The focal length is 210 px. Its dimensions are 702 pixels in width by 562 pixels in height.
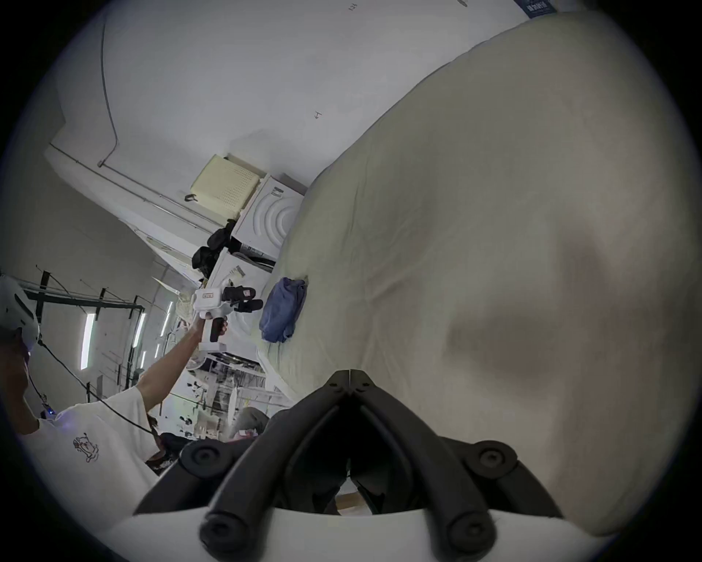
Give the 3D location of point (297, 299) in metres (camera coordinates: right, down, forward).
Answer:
(-0.131, 0.044, 0.494)

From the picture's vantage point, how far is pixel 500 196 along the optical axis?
0.536 ft

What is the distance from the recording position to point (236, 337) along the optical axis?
1.086 metres

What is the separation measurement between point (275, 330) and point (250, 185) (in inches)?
53.32

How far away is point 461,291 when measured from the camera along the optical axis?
0.171 meters

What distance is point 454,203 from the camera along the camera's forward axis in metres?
0.215

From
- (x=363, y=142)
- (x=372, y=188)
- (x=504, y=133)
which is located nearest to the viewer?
(x=504, y=133)

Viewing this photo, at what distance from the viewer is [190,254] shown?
2067 mm

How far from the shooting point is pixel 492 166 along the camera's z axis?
0.180 metres

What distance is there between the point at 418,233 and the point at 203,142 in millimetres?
1937

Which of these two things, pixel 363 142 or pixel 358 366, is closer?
pixel 358 366

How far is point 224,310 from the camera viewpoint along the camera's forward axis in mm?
521

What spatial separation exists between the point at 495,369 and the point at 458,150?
28.7cm

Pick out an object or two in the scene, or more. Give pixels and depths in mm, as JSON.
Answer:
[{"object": "sheet", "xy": [494, 228], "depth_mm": 161}, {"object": "shirt", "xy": [284, 310], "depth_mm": 491}]

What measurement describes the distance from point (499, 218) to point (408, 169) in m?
0.231

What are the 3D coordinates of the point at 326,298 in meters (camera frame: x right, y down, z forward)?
(-0.047, 0.032, 0.394)

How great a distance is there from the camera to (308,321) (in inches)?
16.60

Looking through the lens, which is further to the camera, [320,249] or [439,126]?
[320,249]
